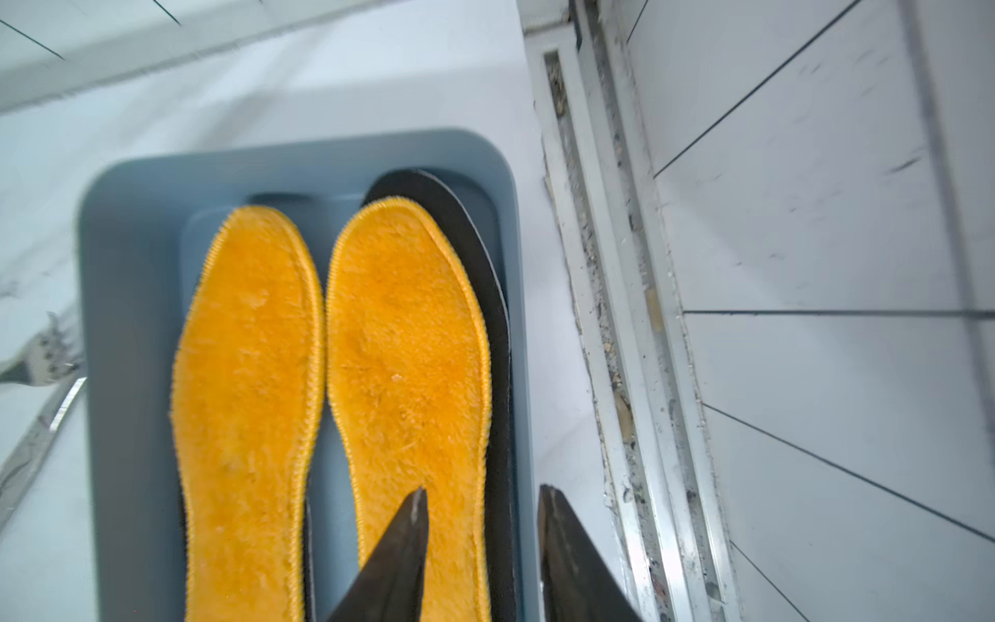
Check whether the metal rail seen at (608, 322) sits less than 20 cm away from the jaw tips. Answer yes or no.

Yes

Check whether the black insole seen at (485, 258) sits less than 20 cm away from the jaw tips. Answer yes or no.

Yes

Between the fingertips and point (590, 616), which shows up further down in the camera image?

Point (590, 616)

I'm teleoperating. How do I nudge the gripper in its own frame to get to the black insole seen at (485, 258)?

0.1 cm left; 3.9 cm up; 8.4 cm forward

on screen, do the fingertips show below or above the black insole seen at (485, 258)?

Below

